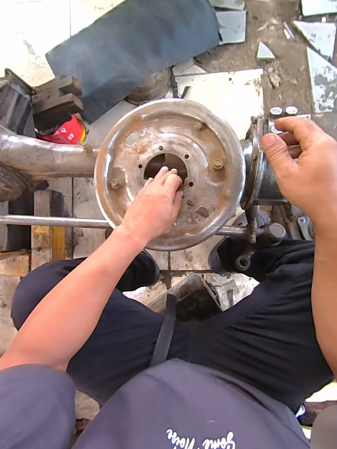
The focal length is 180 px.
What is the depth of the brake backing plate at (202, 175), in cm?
37.0
